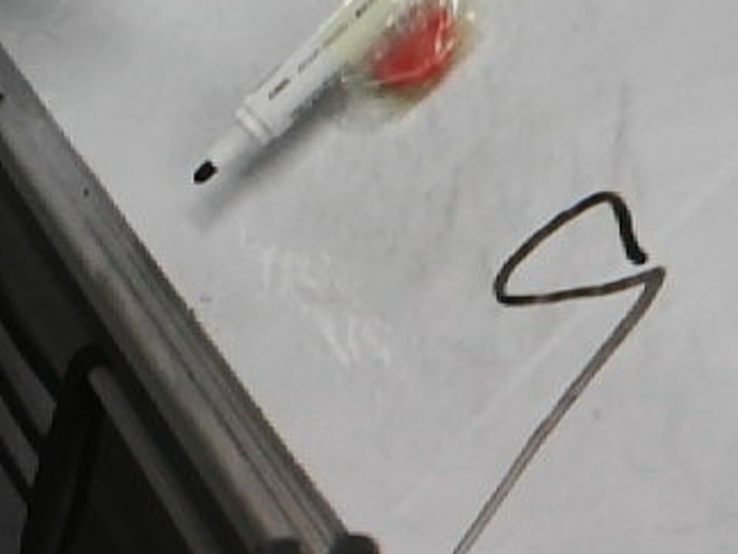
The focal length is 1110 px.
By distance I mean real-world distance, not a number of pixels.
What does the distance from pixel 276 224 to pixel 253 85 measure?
0.174 feet

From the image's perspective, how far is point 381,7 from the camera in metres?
0.34

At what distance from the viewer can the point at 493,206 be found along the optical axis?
0.31 metres

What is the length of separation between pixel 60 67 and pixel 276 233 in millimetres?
122

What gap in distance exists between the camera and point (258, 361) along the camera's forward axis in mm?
318

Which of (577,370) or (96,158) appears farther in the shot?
(96,158)

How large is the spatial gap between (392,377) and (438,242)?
0.04 meters

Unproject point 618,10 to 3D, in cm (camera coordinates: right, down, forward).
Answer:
(6.9, -7.4, 31.7)

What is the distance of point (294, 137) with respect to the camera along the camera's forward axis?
0.34m

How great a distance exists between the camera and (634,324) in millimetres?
280

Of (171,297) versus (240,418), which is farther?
(171,297)

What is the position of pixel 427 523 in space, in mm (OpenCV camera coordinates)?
(15, 62, 280)

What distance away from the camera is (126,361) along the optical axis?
0.34 metres

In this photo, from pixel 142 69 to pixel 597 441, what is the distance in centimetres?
20.5

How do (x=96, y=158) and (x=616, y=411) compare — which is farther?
(x=96, y=158)

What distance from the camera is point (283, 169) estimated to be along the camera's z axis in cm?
34.2

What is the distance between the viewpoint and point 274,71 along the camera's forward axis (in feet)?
1.16

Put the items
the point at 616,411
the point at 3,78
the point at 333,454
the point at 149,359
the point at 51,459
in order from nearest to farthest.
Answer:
the point at 616,411
the point at 333,454
the point at 149,359
the point at 3,78
the point at 51,459

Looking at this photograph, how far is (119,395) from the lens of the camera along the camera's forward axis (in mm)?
465

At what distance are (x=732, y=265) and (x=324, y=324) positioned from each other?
4.29 inches

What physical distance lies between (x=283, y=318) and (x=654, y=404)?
10.8 centimetres

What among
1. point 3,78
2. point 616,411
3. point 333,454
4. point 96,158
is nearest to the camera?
point 616,411

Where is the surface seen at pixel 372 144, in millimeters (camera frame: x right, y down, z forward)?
(1, -39, 332)
